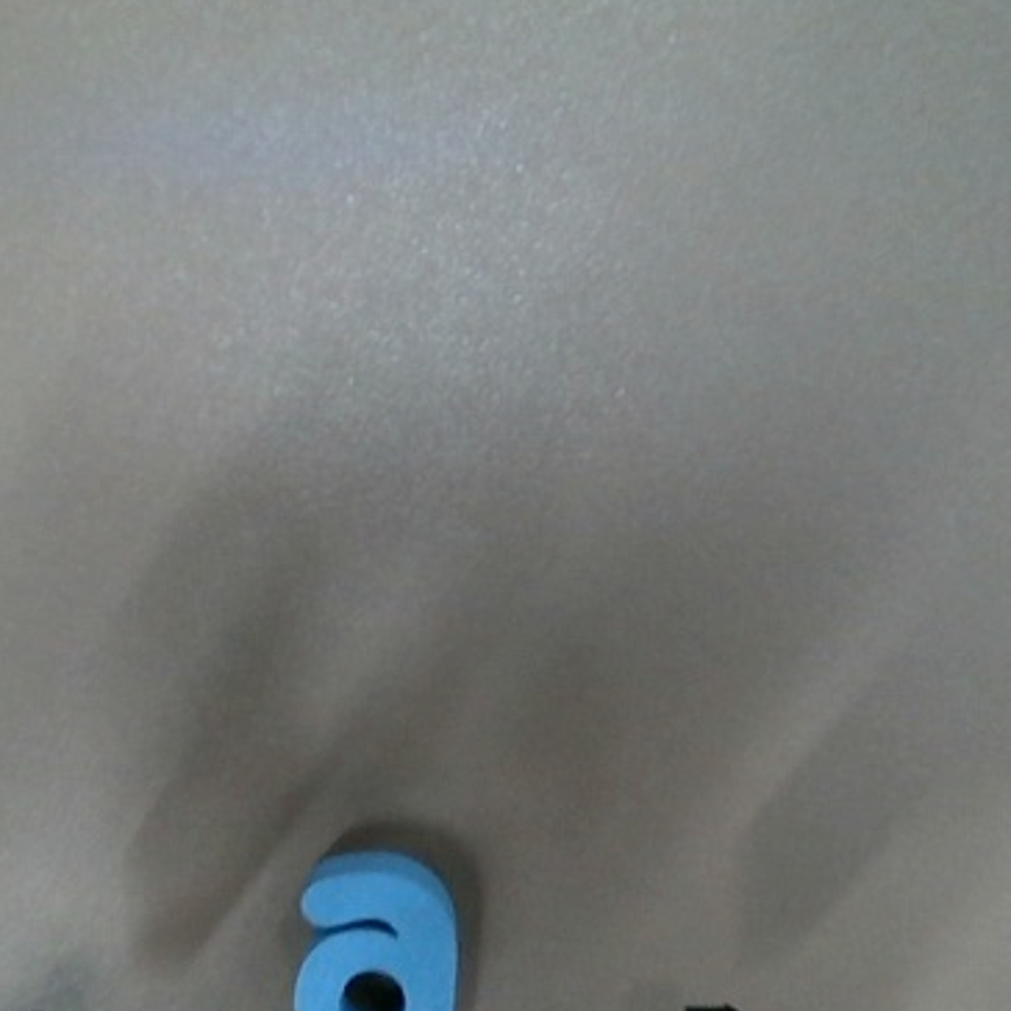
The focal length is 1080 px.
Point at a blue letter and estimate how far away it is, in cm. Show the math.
Position in the image: (381, 970)
Endpoints: (303, 961), (455, 970)
Size in the image = √((455 − 303)² + (970 − 961)²) = 152 px
Physical size ≈ 2.3 cm
Depth = focal length × physical size ÷ size in the image = 1080 × 2.3 ÷ 152 = 16.3 cm
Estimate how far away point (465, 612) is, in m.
0.16
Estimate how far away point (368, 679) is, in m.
0.16
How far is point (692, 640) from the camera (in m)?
0.16
